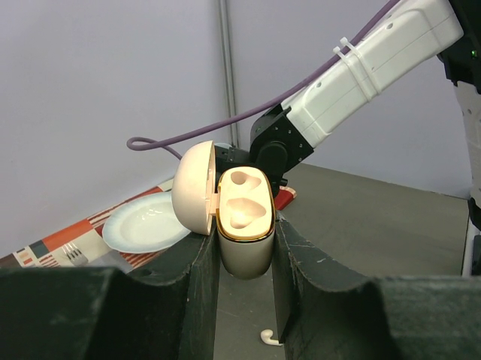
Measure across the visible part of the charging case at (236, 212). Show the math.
Actual size ~ 4.9 cm
Endpoints: (182, 157), (272, 249)
Size in pixels = sqrt((272 - 182)**2 + (249 - 157)**2) = 129 px
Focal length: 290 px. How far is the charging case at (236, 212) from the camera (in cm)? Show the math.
Depth = focal length * actual size / size in pixels = 290 * 4.9 / 129 = 11.0 cm
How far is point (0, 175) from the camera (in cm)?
55.1
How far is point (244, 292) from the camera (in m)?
0.481
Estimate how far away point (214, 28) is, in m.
0.896
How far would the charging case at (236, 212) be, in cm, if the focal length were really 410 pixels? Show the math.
Depth = focal length * actual size / size in pixels = 410 * 4.9 / 129 = 15.6 cm
